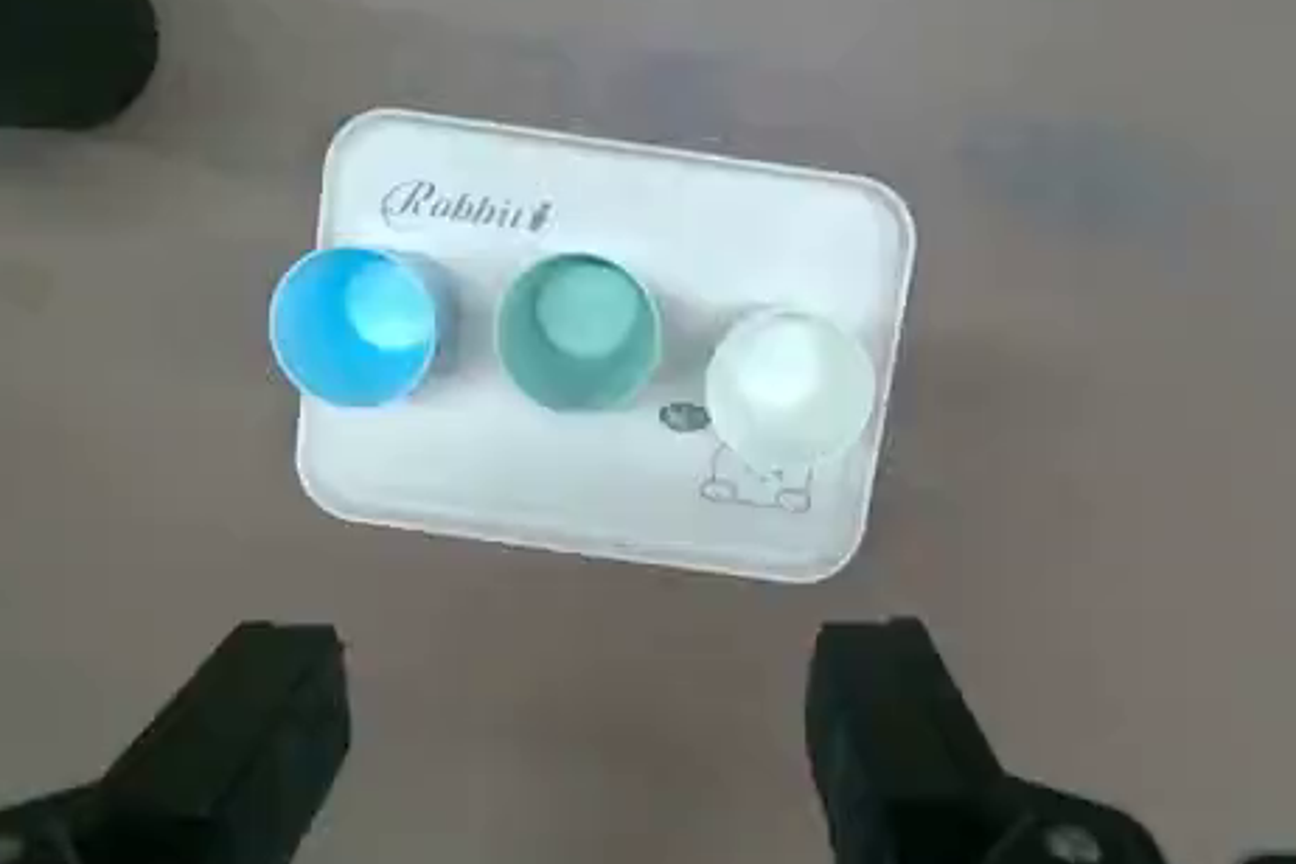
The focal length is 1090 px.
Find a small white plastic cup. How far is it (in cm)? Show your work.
Pixel: (789, 380)
Edges: (705, 389), (876, 389)
Apparent span = 876 − 705 = 171 px
Actual span ≈ 9.1 cm
Depth = focal length × actual span / apparent span = 1090 × 9.1 / 171 = 58.0 cm
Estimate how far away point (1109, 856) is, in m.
0.090
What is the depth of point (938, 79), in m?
0.559
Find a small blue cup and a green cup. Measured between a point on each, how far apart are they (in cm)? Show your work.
Small blue cup: pixel (357, 321), depth ≈ 54.0 cm
Green cup: pixel (576, 321), depth ≈ 55.3 cm
Difference across the image ≈ 10.8 cm
Depth difference = 55.3 − 54.0 = 1.3 cm
Total distance = √(difference across the image² + depth difference²) = √(10.8² + 1.3²) = 10.9 cm
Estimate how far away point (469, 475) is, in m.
0.589
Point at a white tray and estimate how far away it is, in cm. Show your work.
Pixel: (725, 237)
Edges: (569, 550), (628, 144)
Apparent span = √((628 − 569)² + (550 − 144)²) = 410 px
Actual span ≈ 22.2 cm
Depth = focal length × actual span / apparent span = 1090 × 22.2 / 410 = 59.0 cm
